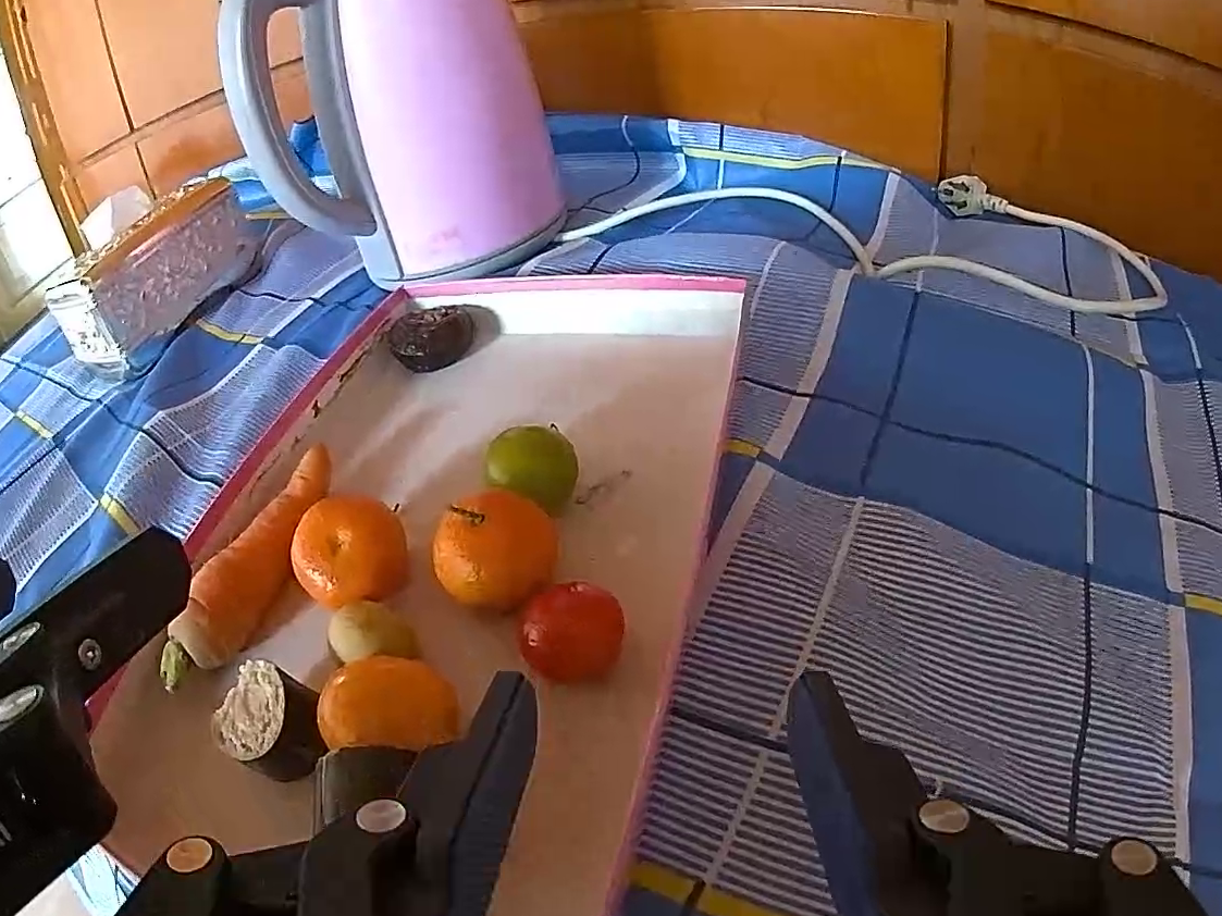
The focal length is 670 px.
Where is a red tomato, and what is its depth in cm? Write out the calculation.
Position in the image: (575, 624)
Edges: (519, 631), (624, 631)
Span in the image = 624 − 519 = 105 px
Real span ≈ 2.9 cm
Depth = focal length × real span / span in the image = 670 × 2.9 / 105 = 18.5 cm
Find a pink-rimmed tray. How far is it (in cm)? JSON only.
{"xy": [622, 359], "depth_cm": 30.3}
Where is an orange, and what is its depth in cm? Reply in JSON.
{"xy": [350, 546], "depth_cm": 19.9}
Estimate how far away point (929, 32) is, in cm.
35.0
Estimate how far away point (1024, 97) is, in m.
0.352
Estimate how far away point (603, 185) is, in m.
0.477
